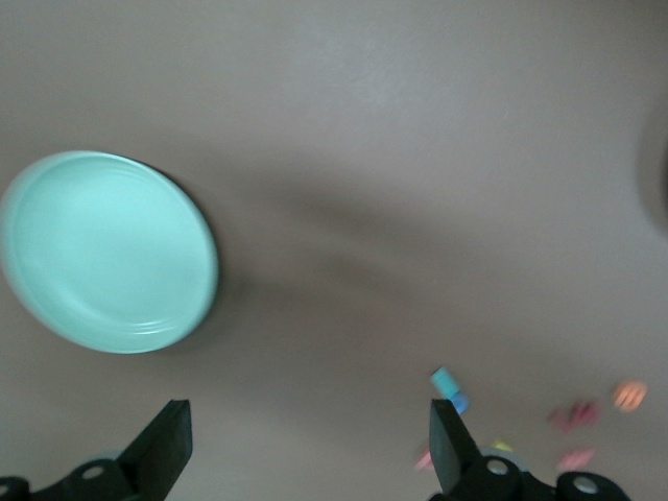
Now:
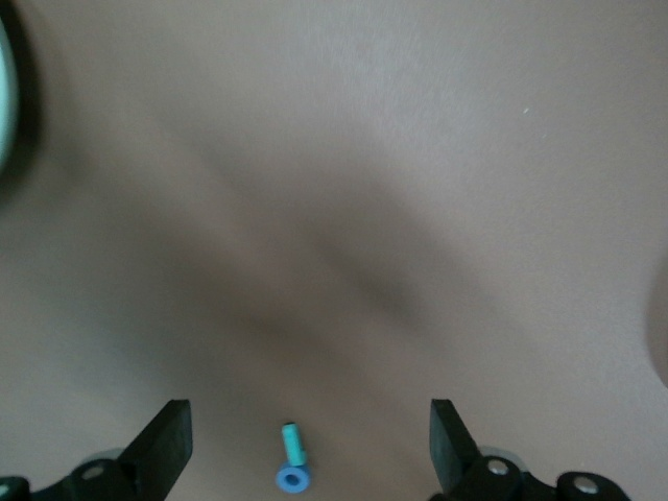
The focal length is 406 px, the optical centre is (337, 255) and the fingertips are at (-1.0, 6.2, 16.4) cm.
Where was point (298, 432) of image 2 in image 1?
[448, 371]
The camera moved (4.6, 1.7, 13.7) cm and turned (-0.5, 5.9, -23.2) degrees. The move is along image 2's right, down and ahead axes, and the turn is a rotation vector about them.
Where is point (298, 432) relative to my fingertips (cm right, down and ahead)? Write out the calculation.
Match in image 1: (448, 371)
Lens distortion: small
With the camera's turn undone = (448, 371) rotated by (0.5, -5.9, 23.2) degrees = (353, 391)
Disparity in x = 353 - 298 = 55 px
Pixels from centre = 353 - 337 = 16 px
Depth = (focal length × move right - pixels from centre × move ahead) / disparity = (406 × 4.6 - 16 × 13.7) / 55 = (1867.6 - 219.2) / 55 = 1648.4 / 55 = 30.0 cm
Right of the camera = (x - centre x) × depth / focal length = (298 - 337) × 30.0 / 406 = -2.9 cm
Down from the camera = (y - centre y) × depth / focal length = (432 - 255) × 30.0 / 406 = 13.1 cm
From the fingertips = (right, down, depth) - fingertips = (-2.9, 13.1, 30.0) - (-1.0, 6.2, 16.4) = (-1.9, 6.9, 13.6) cm
Would the fingertips close on that exact spot? no
